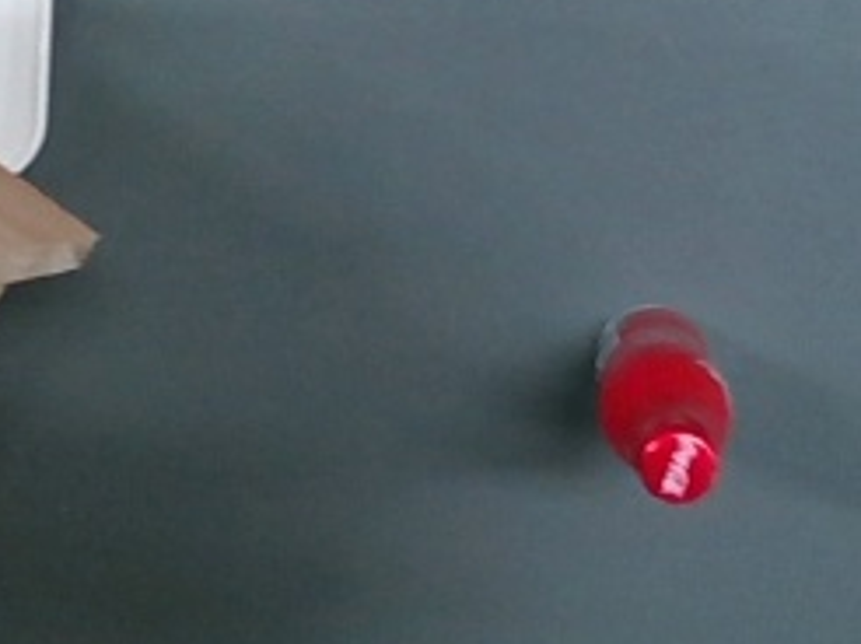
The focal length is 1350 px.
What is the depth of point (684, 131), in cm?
62.8
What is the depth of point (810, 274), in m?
0.633
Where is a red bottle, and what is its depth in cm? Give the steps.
Location: (663, 397)
Endpoints: (600, 406), (729, 406)
Size in the image = 729 − 600 = 129 px
True size ≈ 4.9 cm
Distance from the camera = focal length × true size ÷ size in the image = 1350 × 4.9 ÷ 129 = 51.3 cm
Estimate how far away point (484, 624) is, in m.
0.673
